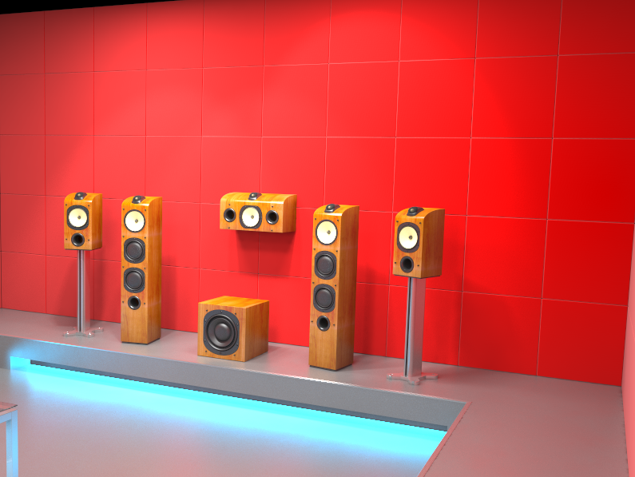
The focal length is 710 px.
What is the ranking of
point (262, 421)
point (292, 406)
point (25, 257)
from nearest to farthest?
point (262, 421) < point (292, 406) < point (25, 257)

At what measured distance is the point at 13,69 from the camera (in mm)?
5966

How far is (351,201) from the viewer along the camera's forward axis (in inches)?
193

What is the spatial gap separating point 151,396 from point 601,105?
3.35 meters

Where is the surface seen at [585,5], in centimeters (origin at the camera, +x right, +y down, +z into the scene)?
(160, -139, 428)

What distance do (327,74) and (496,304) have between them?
76.0 inches

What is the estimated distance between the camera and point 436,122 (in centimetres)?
466

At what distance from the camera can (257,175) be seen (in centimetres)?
517

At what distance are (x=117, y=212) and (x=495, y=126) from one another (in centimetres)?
299

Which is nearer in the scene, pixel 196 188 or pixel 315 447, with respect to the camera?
pixel 315 447

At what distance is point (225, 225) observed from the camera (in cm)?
503

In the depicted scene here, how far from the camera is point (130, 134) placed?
18.3ft

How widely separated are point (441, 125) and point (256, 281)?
174 centimetres

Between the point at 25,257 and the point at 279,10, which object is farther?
the point at 25,257

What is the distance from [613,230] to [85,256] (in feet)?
11.9

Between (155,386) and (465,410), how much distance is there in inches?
86.7

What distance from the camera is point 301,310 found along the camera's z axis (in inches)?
201

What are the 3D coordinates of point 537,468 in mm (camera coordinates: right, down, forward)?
(936, 977, 2987)

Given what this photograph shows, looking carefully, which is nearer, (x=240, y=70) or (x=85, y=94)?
(x=240, y=70)

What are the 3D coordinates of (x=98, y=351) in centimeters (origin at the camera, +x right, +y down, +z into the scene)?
(-150, 77, 482)

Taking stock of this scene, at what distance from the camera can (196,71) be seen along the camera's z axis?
5306 millimetres

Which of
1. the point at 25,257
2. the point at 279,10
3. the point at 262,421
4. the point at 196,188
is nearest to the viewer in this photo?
the point at 262,421

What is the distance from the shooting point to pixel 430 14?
4.63m
